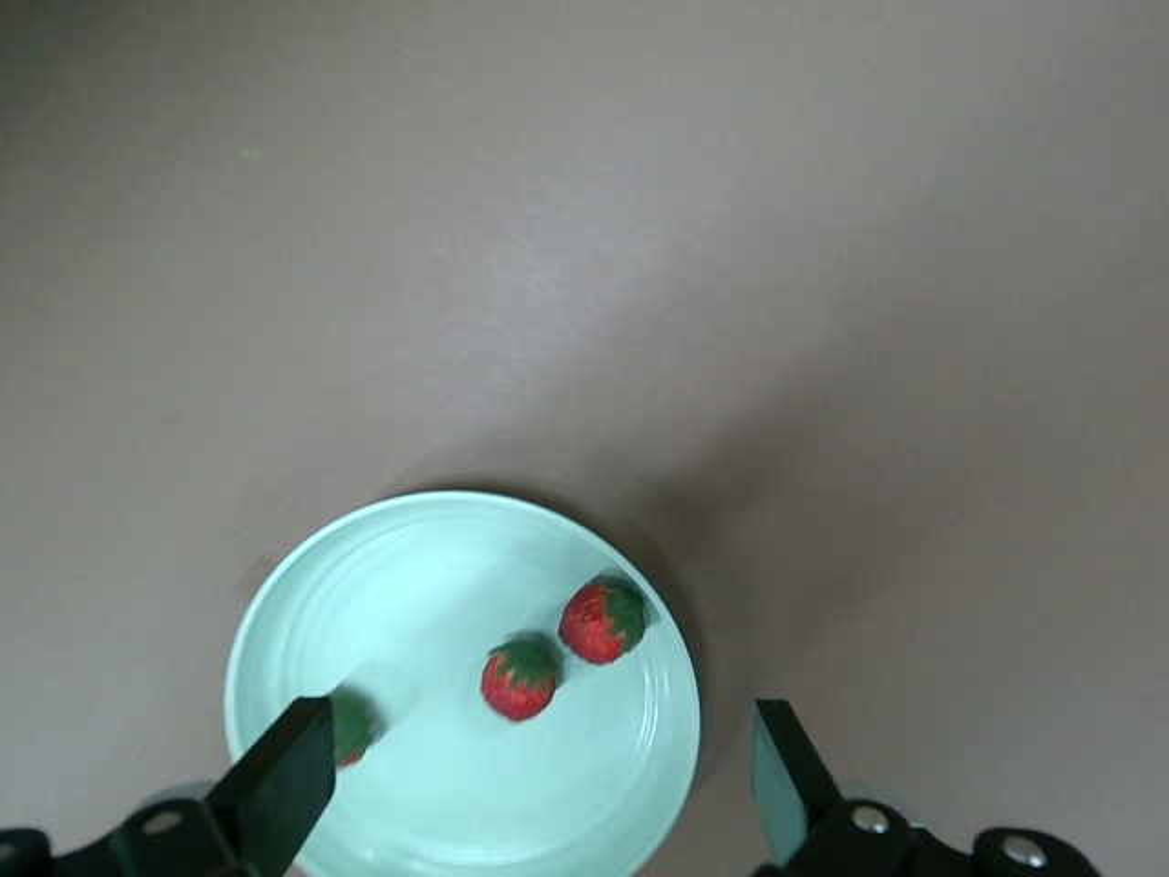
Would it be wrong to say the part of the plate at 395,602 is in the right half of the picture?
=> yes
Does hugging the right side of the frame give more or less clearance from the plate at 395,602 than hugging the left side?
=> more
